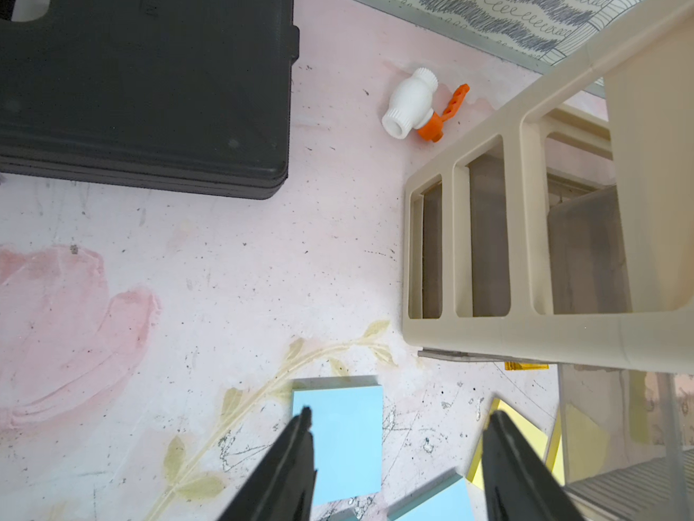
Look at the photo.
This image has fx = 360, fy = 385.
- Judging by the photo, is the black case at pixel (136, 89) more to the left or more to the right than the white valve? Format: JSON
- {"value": "left"}
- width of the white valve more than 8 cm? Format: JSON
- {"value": false}
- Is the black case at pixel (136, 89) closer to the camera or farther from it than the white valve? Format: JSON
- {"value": "closer"}
